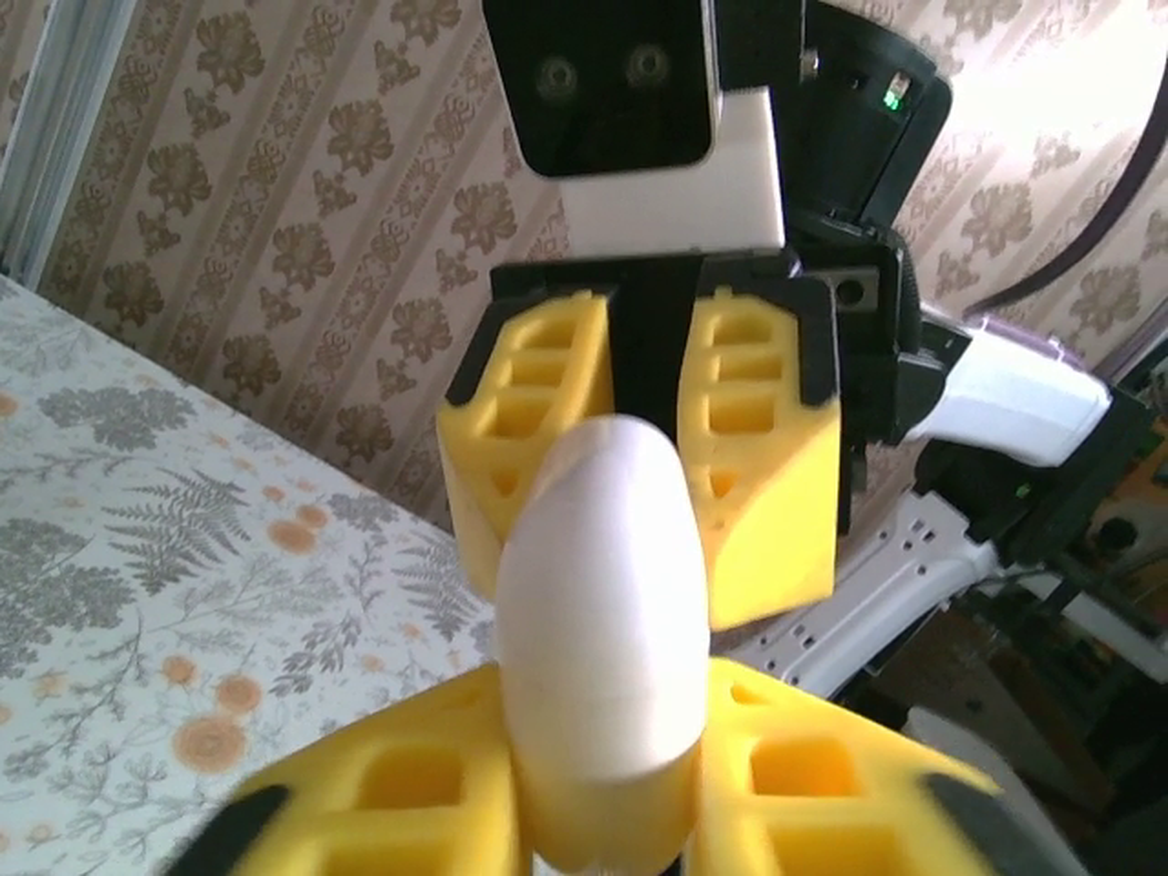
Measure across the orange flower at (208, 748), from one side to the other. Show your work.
Real size: about 3.4 cm
Edge pixels: (208, 716), (208, 772)
Size in the image = 772 - 716 = 56 px
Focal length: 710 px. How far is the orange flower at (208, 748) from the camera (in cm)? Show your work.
Depth = focal length * real size / size in the image = 710 * 3.4 / 56 = 43.1 cm
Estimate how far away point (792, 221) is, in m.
0.21
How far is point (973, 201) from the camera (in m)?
0.68
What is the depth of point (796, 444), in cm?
10.5
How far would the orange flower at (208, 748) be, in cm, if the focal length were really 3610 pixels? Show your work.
Depth = focal length * real size / size in the image = 3610 * 3.4 / 56 = 219.2 cm
